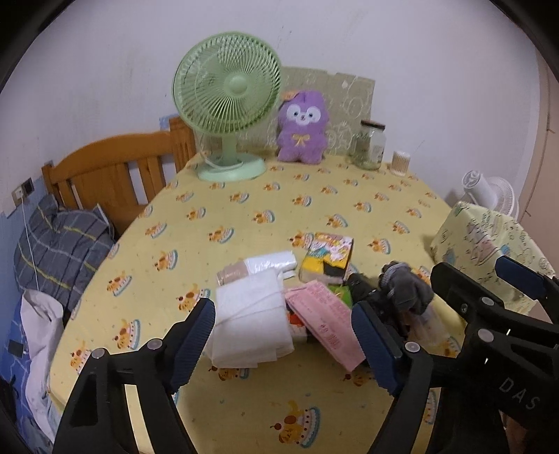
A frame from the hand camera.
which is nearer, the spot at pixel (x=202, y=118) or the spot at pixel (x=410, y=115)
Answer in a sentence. Of the two, the spot at pixel (x=202, y=118) and the spot at pixel (x=410, y=115), the one nearest the camera is the spot at pixel (x=202, y=118).
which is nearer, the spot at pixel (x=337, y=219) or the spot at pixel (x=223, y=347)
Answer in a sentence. Of the two, the spot at pixel (x=337, y=219) and the spot at pixel (x=223, y=347), the one nearest the camera is the spot at pixel (x=223, y=347).
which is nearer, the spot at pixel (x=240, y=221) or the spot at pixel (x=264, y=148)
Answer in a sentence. Of the two, the spot at pixel (x=240, y=221) and the spot at pixel (x=264, y=148), the one nearest the camera is the spot at pixel (x=240, y=221).
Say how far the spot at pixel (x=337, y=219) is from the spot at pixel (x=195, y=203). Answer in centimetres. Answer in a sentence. The 3D distance between the spot at pixel (x=337, y=219) and the spot at pixel (x=195, y=203) comes to 25.7 cm.
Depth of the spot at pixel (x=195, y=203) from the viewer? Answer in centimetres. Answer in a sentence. From the viewpoint of this photo, the spot at pixel (x=195, y=203) is 37.4 cm away.
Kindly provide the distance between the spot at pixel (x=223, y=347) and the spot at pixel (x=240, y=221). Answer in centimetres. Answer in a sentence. Measured in 3D, the distance from the spot at pixel (x=223, y=347) to the spot at pixel (x=240, y=221) is 21.6 cm.
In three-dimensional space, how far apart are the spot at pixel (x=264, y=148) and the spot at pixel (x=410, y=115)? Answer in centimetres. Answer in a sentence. distance from the spot at pixel (x=264, y=148) to the spot at pixel (x=410, y=115) is roughly 51.3 cm
